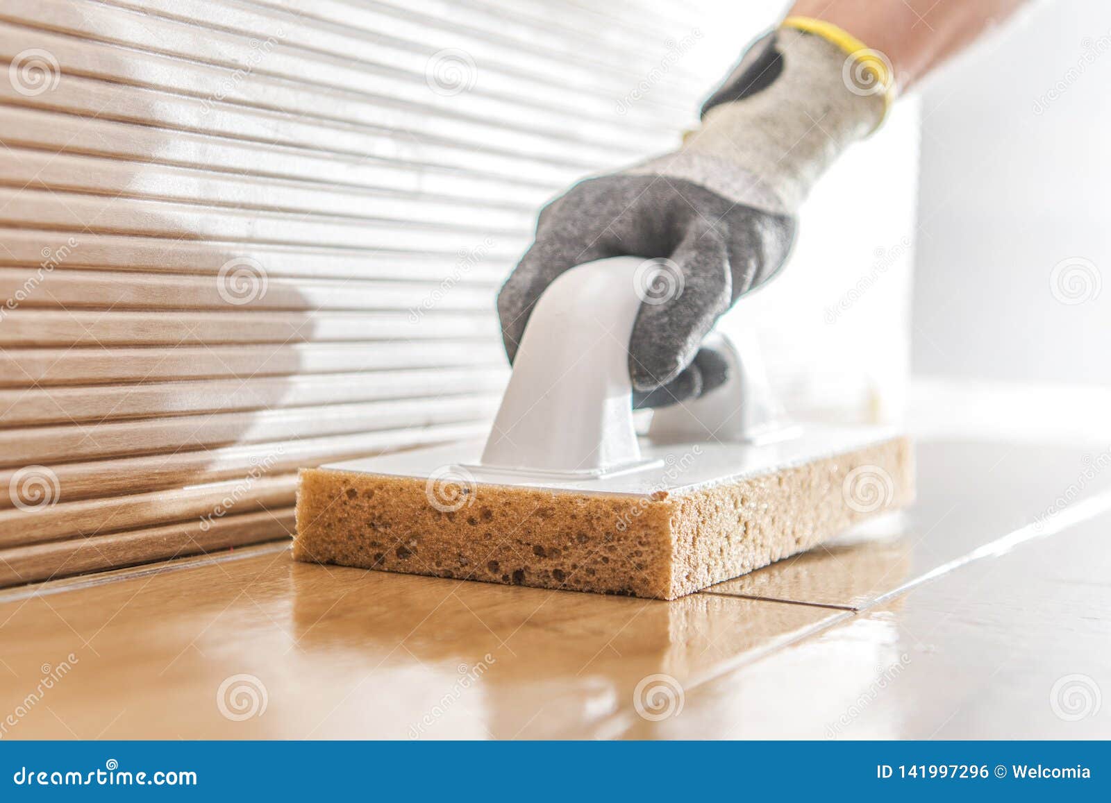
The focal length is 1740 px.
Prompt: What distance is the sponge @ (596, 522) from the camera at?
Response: 658mm

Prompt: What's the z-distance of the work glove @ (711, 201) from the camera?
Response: 717mm

